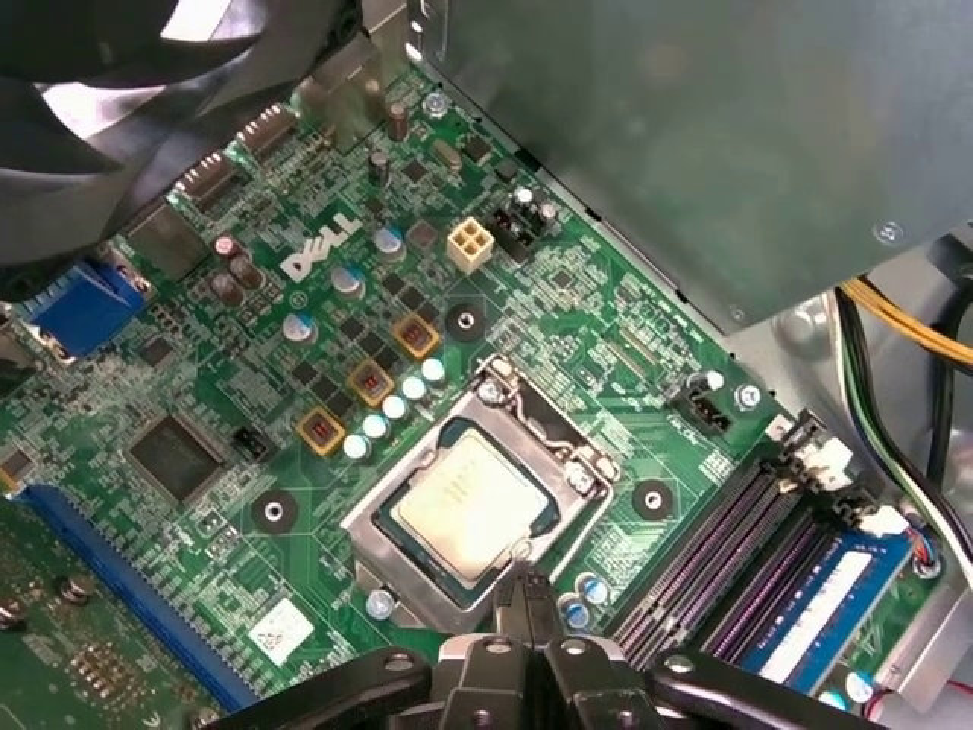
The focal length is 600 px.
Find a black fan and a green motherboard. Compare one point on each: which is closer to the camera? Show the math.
Black fan: at (72, 189), depth ~ 11.4 cm
Green motherboard: at (207, 365), depth ~ 16.9 cm
Compare the depths: 11.4 < 16.9
Answer: black fan
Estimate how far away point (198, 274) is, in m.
0.17
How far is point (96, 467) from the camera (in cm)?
16.1
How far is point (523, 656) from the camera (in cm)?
10.8
